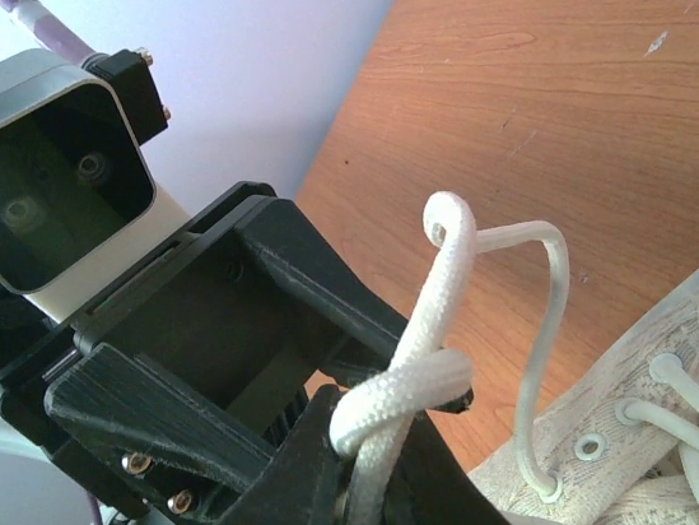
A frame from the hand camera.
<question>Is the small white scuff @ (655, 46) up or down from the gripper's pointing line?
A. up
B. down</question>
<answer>A</answer>
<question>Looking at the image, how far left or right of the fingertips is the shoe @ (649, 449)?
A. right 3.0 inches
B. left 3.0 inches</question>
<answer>A</answer>
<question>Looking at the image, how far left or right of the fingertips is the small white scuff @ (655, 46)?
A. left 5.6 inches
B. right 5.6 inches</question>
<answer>B</answer>
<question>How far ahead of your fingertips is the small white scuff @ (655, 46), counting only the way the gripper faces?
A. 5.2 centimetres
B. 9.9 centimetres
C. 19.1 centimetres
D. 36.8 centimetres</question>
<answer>C</answer>
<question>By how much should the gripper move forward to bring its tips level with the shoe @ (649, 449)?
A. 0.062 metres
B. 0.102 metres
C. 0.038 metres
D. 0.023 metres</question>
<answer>D</answer>
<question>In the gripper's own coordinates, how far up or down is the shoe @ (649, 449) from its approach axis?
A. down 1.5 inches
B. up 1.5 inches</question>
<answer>A</answer>
